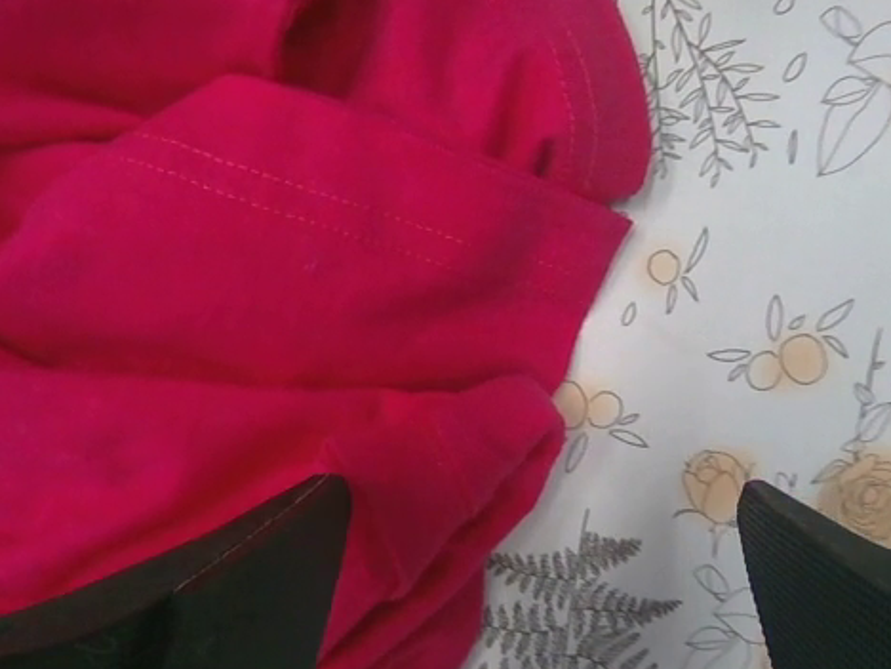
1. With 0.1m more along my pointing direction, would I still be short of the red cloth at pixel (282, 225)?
no
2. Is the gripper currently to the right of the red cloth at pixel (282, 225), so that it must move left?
yes
